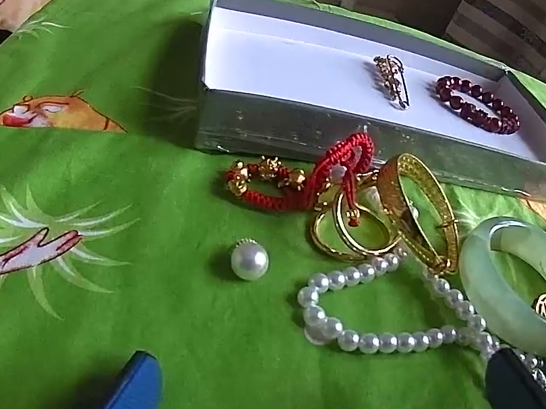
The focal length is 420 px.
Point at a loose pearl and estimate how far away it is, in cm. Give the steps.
Pixel: (249, 261)
Opposite edges: (246, 281), (252, 240)
Span in the image = sqrt((252 - 246)**2 + (281 - 240)**2) = 41 px
Physical span ~ 1.5 cm
Distance from the camera = focal length * physical span / span in the image = 420 * 1.5 / 41 = 15.4 cm
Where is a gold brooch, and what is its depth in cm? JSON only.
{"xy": [391, 78], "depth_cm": 29.3}
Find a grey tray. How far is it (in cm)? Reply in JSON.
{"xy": [325, 129], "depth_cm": 19.0}
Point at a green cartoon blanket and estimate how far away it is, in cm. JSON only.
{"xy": [123, 216], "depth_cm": 15.1}
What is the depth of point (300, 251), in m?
0.17
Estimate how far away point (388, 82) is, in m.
0.29
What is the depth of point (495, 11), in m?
0.76
